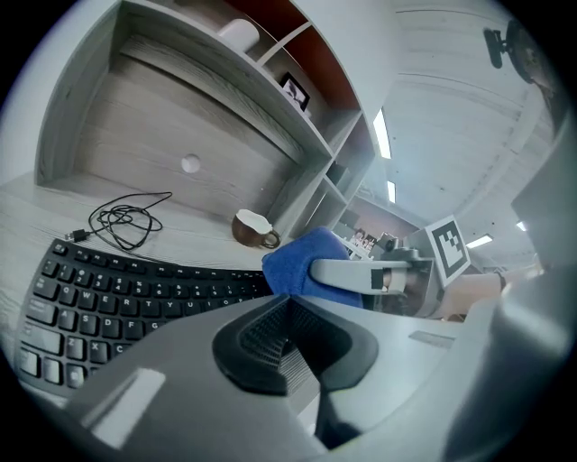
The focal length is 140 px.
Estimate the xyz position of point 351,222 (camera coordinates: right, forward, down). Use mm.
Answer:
(1315, 2680, -135)

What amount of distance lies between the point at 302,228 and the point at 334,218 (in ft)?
0.56

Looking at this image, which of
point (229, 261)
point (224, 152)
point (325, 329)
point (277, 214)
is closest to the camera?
point (325, 329)

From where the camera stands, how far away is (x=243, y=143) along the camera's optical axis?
0.34 m

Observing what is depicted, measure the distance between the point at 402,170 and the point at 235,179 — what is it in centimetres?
381.8

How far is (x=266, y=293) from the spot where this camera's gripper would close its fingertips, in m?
0.09

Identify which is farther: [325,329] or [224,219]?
[224,219]

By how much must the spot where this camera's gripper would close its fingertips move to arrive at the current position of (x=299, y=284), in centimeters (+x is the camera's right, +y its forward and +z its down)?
(0.4, 2.7, 0.6)

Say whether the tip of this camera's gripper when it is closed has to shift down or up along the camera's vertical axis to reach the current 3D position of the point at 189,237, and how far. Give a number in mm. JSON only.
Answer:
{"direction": "up", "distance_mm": 36}

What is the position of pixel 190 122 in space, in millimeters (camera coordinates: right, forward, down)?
(-234, 233, -257)

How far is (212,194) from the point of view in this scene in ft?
1.19

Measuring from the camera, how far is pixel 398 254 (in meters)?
0.14

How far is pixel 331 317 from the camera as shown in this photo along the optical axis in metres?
0.07

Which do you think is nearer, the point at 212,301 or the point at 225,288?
the point at 212,301

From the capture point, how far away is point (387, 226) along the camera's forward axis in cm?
428.9

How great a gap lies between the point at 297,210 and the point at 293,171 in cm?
16.2

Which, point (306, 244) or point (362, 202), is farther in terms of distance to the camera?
point (362, 202)

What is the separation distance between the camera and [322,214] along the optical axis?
2.159 ft

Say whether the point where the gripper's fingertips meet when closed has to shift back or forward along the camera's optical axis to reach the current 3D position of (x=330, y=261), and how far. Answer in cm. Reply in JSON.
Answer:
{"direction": "forward", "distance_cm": 2.6}

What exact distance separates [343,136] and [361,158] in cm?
27.8

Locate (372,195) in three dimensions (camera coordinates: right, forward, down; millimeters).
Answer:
(3258, 4658, -1293)

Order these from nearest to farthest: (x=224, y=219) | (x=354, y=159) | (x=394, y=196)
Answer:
1. (x=224, y=219)
2. (x=354, y=159)
3. (x=394, y=196)

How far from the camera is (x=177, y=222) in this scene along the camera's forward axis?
0.787ft

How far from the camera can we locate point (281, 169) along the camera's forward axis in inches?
17.96

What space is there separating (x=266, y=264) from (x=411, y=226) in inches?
220.34

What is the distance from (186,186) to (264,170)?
242 millimetres

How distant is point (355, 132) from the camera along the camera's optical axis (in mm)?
462
